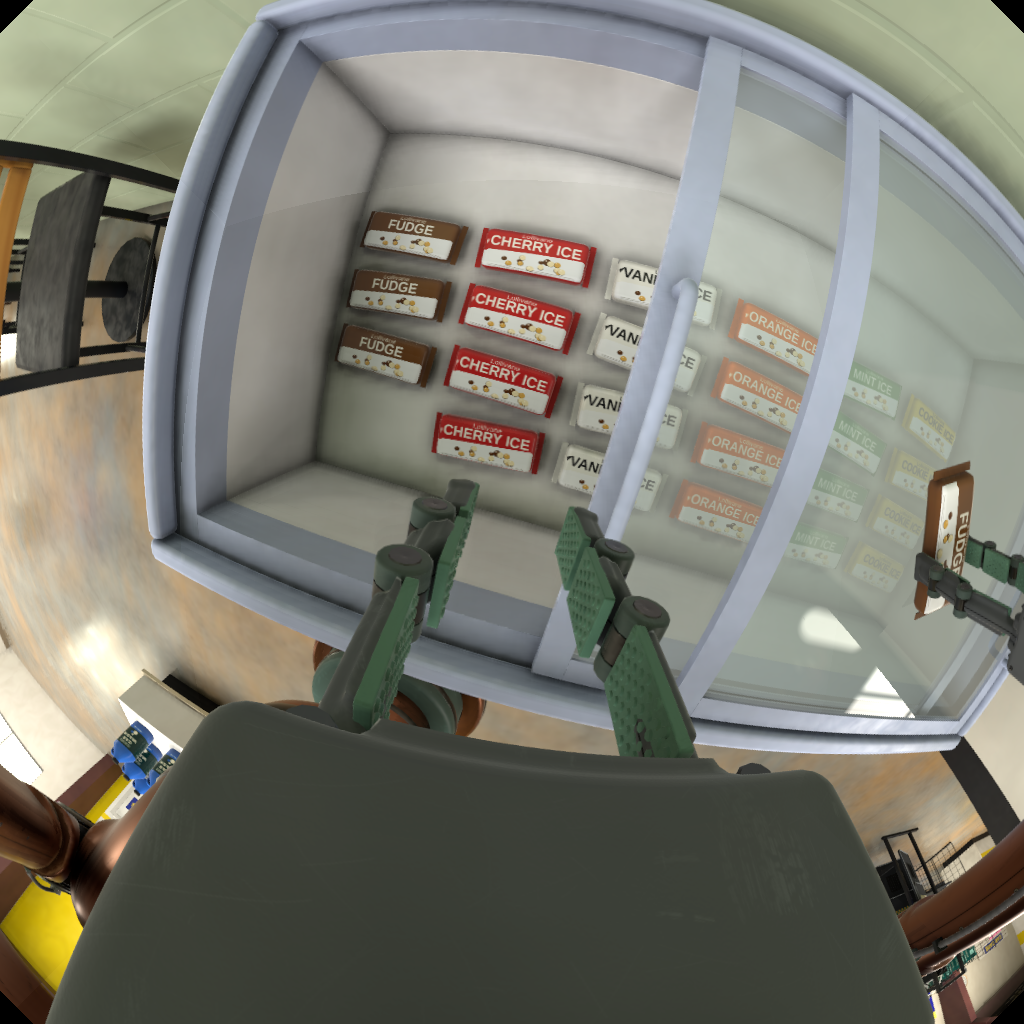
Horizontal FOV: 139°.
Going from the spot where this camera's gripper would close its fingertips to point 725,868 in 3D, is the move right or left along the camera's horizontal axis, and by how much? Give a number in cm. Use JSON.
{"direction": "right", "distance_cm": 2.1}

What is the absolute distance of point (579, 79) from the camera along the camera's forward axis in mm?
270

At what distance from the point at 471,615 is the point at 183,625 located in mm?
1945

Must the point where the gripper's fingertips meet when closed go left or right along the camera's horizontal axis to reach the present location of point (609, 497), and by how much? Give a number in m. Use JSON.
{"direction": "right", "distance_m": 0.070}

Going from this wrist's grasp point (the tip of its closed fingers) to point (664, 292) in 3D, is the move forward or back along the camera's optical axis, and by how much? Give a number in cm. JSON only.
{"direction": "forward", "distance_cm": 8.6}

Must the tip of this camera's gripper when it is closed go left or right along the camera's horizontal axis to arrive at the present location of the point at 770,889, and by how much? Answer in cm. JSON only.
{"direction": "right", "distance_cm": 2.6}

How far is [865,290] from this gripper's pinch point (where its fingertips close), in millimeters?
327

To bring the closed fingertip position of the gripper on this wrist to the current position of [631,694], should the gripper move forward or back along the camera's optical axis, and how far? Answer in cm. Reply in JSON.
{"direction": "back", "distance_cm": 7.2}

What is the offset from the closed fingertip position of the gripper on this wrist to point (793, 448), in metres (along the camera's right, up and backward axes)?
(0.207, 0.058, -0.094)

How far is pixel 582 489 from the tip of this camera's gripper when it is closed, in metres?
0.42

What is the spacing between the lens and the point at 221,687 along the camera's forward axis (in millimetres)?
1624

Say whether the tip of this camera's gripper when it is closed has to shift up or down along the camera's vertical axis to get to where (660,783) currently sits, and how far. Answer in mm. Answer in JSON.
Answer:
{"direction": "down", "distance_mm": 23}

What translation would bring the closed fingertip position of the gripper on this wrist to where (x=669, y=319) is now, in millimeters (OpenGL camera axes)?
(108, 147, -92)

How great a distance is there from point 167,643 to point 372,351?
6.954ft

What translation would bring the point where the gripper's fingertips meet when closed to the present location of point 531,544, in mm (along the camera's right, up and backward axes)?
(23, -32, -393)

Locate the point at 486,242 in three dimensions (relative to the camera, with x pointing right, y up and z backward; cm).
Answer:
(-3.4, 35.9, -48.3)

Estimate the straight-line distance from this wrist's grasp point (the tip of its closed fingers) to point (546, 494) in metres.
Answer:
0.45

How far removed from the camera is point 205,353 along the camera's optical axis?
0.34m

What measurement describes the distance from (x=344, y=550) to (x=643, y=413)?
12.82 inches

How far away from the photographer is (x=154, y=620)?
61.84 inches
